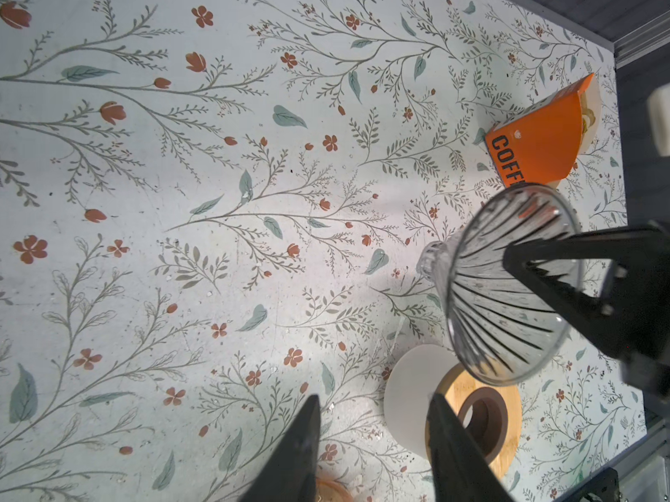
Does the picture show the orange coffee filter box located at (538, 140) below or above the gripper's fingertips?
The orange coffee filter box located at (538, 140) appears above the gripper's fingertips in the picture.

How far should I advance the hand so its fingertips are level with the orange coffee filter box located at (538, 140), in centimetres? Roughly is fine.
Moving straight along its axis, the tool tip reaches the level of the orange coffee filter box located at (538, 140) after 29 centimetres.

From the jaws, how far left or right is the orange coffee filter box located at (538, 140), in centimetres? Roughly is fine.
Relative to the jaws, the side-to-side position of the orange coffee filter box located at (538, 140) is 20 centimetres right.

